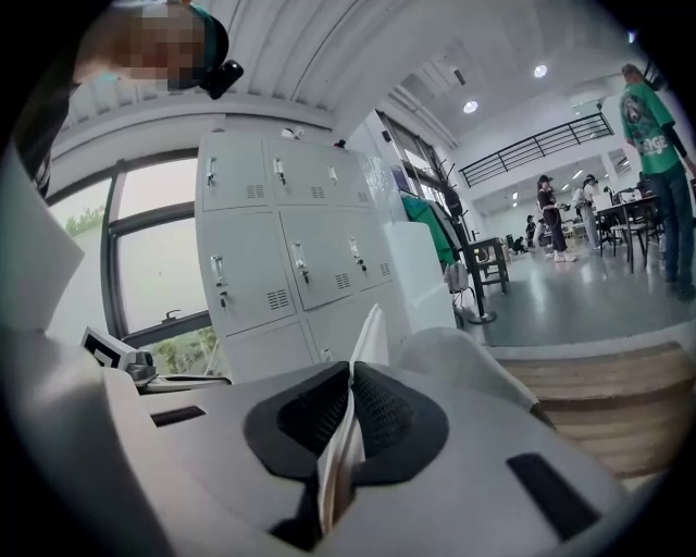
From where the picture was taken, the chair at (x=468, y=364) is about 41.8 cm away.
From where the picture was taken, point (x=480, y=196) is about 447.7 cm away.
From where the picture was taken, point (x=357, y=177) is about 93.2 cm away.
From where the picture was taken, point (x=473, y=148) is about 394.1 cm away.
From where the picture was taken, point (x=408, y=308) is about 97.6 cm away.
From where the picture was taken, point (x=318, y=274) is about 68.9 cm away.
